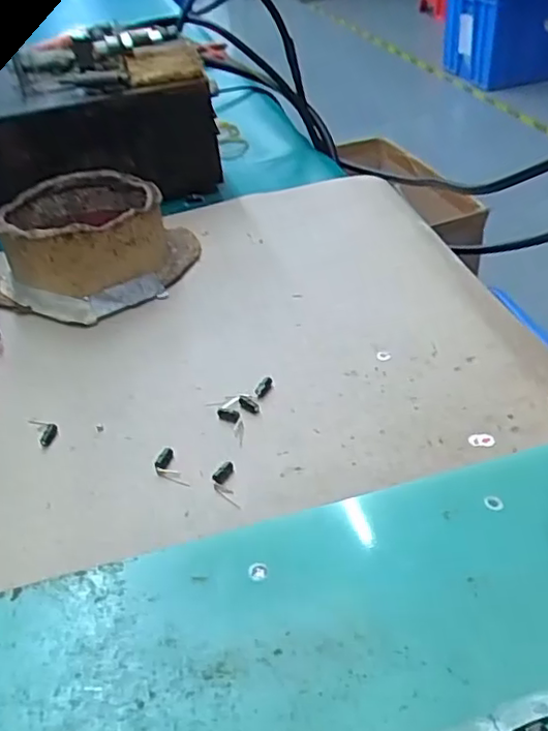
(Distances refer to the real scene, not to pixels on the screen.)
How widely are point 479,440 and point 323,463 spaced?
58mm

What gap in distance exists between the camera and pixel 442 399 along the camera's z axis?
0.257m

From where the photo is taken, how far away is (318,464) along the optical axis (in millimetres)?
237

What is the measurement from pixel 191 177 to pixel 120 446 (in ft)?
0.742

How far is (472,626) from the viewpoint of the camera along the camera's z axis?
0.151m

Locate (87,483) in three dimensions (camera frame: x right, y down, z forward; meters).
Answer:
(-0.070, 0.044, 0.240)

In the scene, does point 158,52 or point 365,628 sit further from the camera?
point 158,52

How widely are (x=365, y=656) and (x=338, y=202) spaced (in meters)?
0.307

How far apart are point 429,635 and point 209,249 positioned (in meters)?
0.268

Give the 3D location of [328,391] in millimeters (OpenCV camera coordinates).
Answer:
(22, 11, 268)

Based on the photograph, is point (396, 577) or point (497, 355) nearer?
point (396, 577)

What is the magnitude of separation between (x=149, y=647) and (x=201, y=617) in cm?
1.3

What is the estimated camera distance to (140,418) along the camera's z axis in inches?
10.53

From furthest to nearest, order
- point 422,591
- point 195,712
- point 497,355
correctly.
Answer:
1. point 497,355
2. point 422,591
3. point 195,712

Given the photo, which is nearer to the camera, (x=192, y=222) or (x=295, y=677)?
(x=295, y=677)

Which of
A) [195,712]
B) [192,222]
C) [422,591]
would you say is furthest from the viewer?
[192,222]

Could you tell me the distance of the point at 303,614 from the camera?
0.495ft

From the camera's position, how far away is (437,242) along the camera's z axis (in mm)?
368

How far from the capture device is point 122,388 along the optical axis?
0.930ft

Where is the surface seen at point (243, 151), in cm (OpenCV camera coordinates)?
(-2.2, -15.7, 48.7)

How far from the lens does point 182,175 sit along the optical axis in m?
0.420

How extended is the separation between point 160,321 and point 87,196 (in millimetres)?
108

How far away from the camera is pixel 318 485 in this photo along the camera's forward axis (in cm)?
23.0
